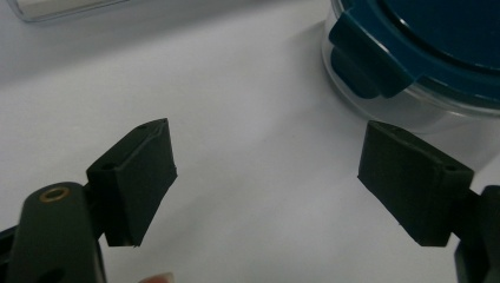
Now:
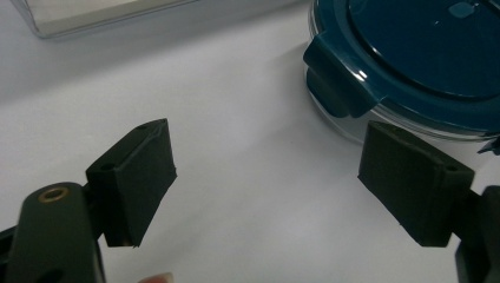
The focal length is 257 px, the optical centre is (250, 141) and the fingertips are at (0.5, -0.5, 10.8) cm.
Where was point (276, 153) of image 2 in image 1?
[288, 145]
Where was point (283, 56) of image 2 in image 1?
[300, 35]
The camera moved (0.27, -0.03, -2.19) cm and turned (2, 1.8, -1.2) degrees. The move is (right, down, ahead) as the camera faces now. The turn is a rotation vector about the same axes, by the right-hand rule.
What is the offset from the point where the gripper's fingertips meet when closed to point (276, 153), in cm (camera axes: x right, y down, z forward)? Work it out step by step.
In image 1: (288, 145)
Lens distortion: small
With the camera's turn undone = (288, 145) rotated by (-2, -1.8, 1.2) degrees = (280, 155)
Parallax in x = 280 - 276 = 4 px, too small to triangulate
Depth by eye ~ 18.1 cm
Right of the camera = (x - centre x) * depth / focal length = (276 - 250) * 18.1 / 257 = 1.8 cm
Down from the camera = (y - centre y) * depth / focal length = (153 - 141) * 18.1 / 257 = 0.8 cm
Offset = (right, down, depth) - fingertips = (1.8, 0.8, 18.1) - (0.5, -0.5, 10.8) = (1.3, 1.3, 7.3) cm
Would the fingertips close on that exact spot? no
